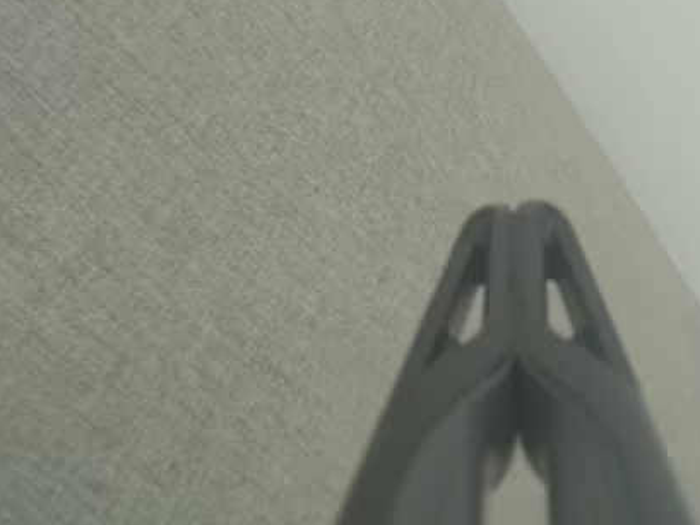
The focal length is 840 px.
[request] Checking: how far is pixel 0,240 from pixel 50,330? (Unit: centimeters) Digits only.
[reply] 2.1
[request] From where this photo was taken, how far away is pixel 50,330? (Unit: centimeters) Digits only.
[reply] 19.2
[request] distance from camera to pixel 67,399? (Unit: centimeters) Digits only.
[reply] 19.1
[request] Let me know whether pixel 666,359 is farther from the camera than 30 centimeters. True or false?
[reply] True.
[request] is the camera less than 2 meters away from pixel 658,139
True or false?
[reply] True.
